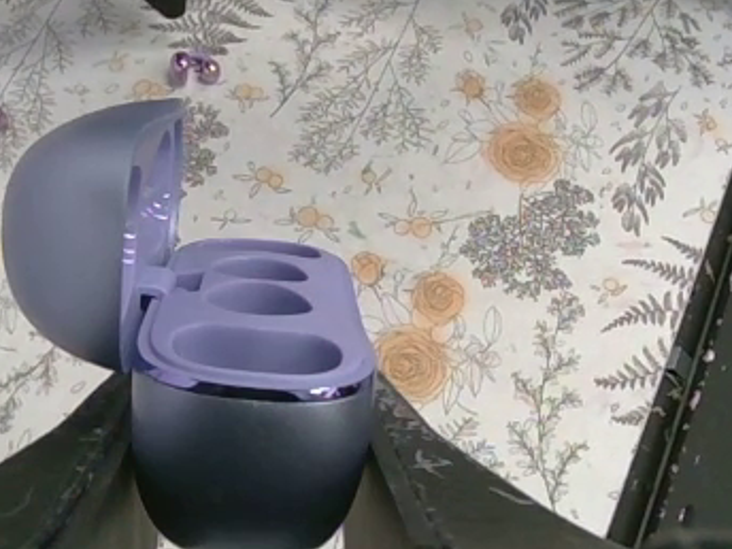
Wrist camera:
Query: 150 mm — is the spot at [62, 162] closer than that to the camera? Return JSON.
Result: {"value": true}
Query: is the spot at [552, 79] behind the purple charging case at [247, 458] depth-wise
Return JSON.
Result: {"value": true}
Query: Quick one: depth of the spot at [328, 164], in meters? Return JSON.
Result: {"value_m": 0.515}
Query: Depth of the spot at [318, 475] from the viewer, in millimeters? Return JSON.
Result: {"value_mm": 97}
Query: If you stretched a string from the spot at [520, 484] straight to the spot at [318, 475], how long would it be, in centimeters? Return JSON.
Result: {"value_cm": 35.5}
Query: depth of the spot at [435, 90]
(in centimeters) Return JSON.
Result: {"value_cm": 54.6}
